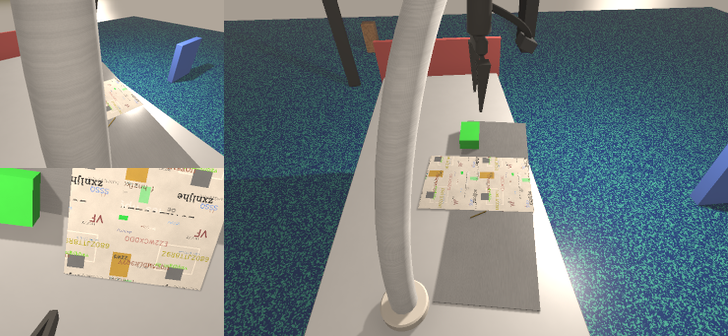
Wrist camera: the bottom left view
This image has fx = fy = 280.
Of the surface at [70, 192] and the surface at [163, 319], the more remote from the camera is the surface at [163, 319].
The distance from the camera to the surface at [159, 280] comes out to 0.418 m.
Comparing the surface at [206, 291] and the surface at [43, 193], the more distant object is the surface at [206, 291].
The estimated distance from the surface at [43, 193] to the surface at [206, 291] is 0.283 m.
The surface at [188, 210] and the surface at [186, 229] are 0.027 m apart.
